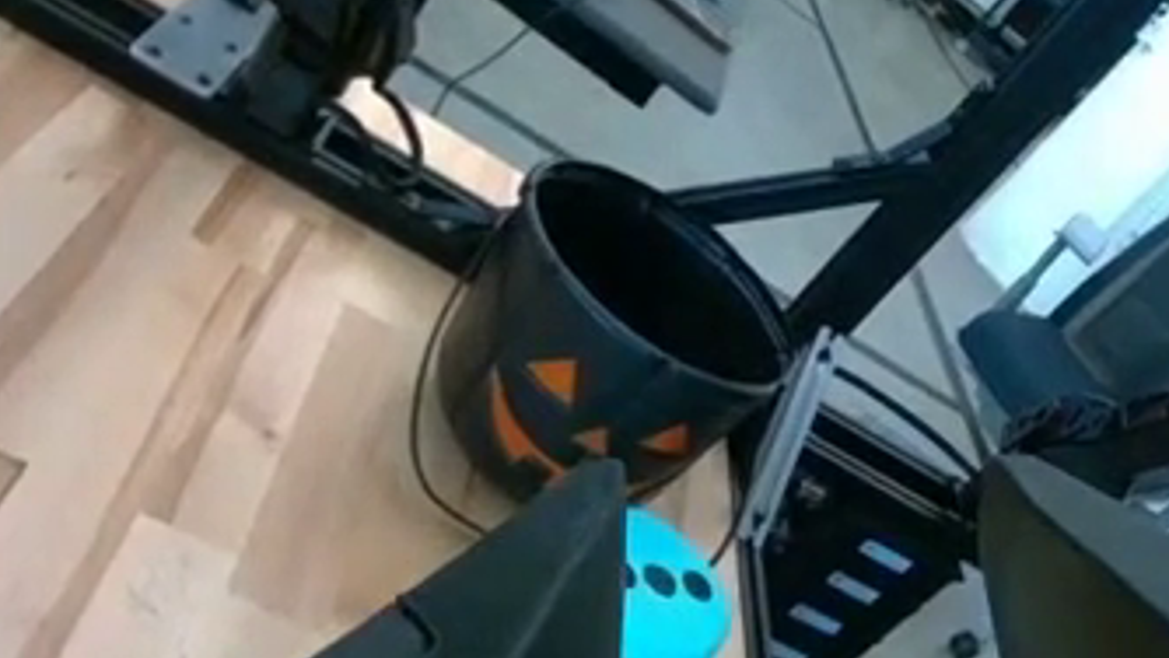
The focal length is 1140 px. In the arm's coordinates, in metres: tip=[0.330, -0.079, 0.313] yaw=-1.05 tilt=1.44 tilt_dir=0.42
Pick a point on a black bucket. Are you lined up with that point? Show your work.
Black bucket: pixel (614, 351)
Spot straight below the gripper: below the picture
Offset right in the picture ≈ 0.079 m
Offset up in the picture ≈ 0.364 m
Picture right, in the arm's axes = (cos(yaw), sin(yaw)) = (cos(-1.05), sin(-1.05)) = (0.498, -0.867)
Picture up, in the arm's axes = (-sin(yaw), cos(yaw)) = (0.867, 0.498)
Move = offset right × picture right + offset up × picture up = 0.079 × (0.498, -0.867) + 0.364 × (0.867, 0.498) = (0.355, 0.113) m
Goal = tip + move = (0.330, -0.079) + (0.355, 0.113) = (0.685, 0.034) m
Length of the move = √(0.355² + 0.113²) = 0.373 m
Lined up (within 0.02 m)? 0.373 ≥ 0.02, so no
